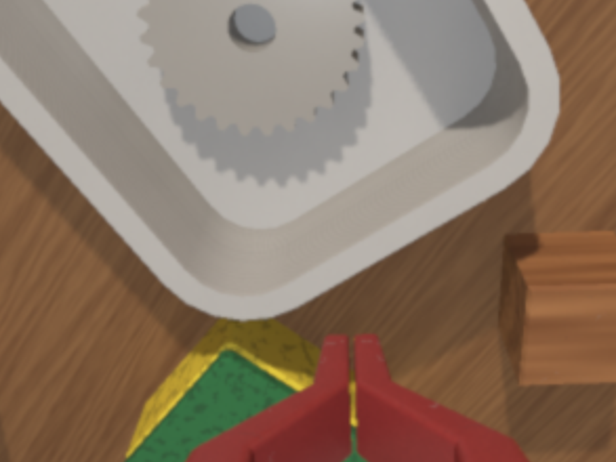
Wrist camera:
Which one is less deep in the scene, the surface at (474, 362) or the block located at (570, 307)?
The block located at (570, 307)
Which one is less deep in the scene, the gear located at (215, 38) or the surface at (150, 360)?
The gear located at (215, 38)
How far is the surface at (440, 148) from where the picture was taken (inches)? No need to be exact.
8 inches
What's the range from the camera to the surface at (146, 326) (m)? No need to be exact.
0.25 metres
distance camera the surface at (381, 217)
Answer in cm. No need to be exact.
19 centimetres
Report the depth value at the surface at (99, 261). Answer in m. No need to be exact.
0.24 metres
